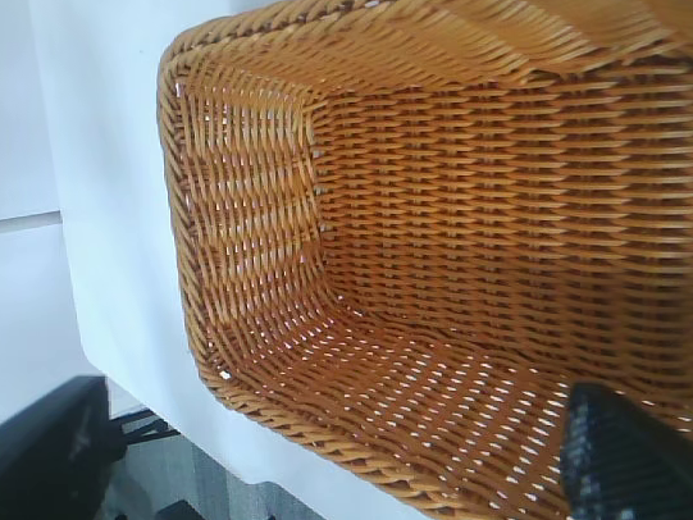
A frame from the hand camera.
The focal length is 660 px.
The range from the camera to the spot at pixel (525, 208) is 276 mm.
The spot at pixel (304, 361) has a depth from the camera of 347 mm.
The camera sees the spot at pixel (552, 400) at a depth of 262 mm.
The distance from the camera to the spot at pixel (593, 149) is 248 mm.
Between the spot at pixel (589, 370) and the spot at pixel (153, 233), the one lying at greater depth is the spot at pixel (153, 233).
